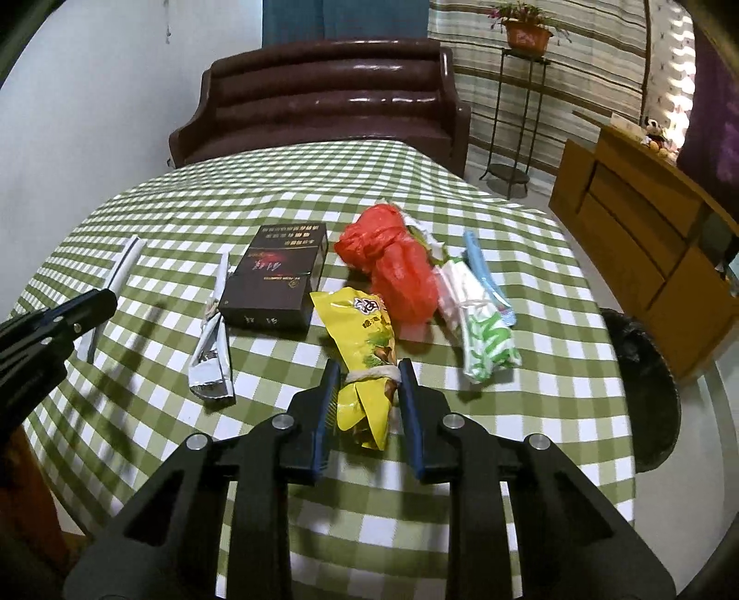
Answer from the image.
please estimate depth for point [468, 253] 20.3 centimetres.
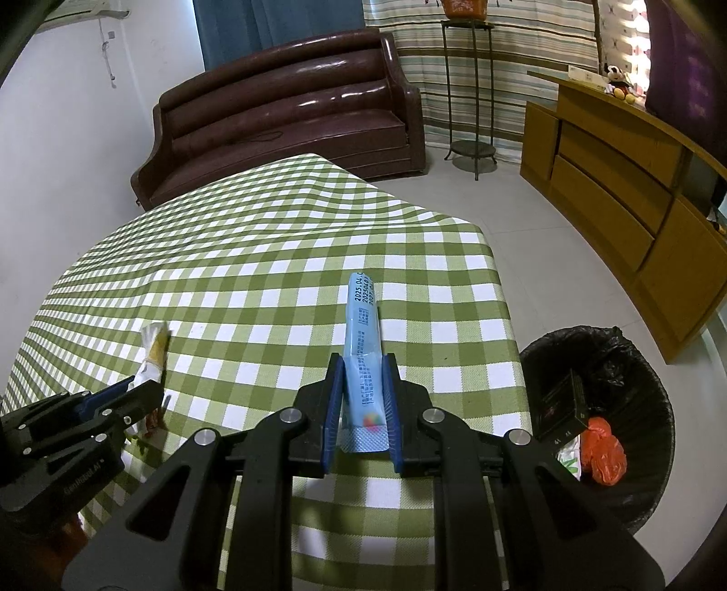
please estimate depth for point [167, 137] 148.7 centimetres.
